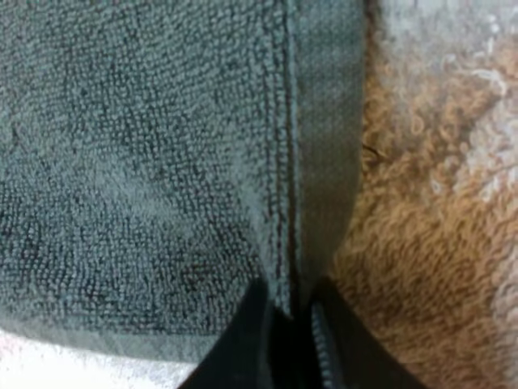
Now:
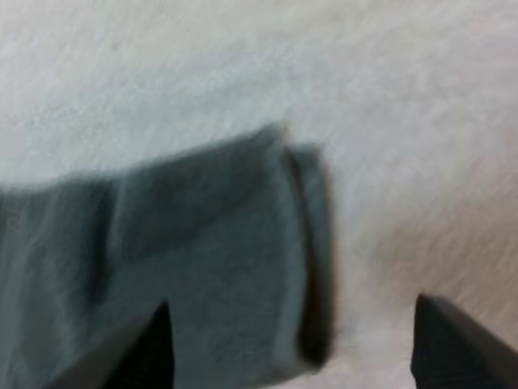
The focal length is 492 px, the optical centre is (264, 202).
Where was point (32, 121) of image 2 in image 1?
out of view
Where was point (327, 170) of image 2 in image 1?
out of view
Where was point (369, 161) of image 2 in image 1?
out of view
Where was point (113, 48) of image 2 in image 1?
out of view
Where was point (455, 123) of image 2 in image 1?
out of view
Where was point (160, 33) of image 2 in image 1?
out of view
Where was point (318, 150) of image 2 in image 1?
out of view
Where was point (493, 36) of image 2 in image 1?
out of view
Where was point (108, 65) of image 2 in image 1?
out of view
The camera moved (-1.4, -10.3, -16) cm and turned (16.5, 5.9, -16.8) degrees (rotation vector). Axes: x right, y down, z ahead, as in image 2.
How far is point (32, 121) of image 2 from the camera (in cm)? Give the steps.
Match in image 1: out of view, so can't triangulate
Depth ~ 34.4 cm
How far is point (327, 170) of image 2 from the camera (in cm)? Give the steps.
Match in image 1: out of view, so can't triangulate
Depth ~ 27.1 cm
